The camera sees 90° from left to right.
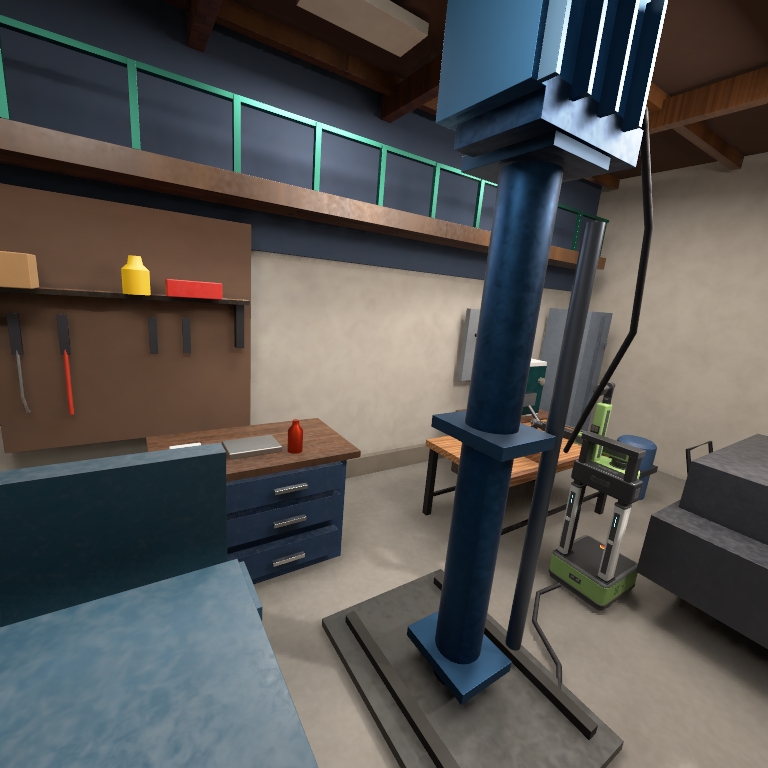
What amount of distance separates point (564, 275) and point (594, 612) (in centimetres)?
498.9

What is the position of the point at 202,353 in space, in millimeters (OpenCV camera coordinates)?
(-1636, -275, 3473)

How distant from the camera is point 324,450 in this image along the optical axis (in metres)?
3.165

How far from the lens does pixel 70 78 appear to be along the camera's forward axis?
2.714 metres

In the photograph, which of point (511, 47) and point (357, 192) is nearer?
point (511, 47)

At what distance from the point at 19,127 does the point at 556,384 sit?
3.457m

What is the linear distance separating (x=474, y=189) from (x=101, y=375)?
4.532 m

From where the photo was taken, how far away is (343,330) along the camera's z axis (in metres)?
4.430

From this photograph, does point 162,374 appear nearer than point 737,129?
Yes

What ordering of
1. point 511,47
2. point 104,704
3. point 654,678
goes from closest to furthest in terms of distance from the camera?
point 104,704, point 511,47, point 654,678

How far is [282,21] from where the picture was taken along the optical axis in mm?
3074

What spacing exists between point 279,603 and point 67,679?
2.127m

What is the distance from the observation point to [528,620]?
290.5 centimetres

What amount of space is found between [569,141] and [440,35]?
2.440 meters

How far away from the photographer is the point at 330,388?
14.820 ft

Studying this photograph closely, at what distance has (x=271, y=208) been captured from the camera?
3.414 meters

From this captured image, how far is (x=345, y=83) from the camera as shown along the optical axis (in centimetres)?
372.5

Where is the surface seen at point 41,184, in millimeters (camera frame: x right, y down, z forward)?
(-2454, -1430, 2761)

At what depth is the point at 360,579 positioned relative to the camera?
10.412ft

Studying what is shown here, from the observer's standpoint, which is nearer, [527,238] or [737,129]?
[527,238]

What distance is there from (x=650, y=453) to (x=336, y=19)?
545.5cm

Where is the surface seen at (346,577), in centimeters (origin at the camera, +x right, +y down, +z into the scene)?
(-31.0, 159.8, 318.3)

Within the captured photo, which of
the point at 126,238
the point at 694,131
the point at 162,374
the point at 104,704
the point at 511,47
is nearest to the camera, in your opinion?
the point at 104,704
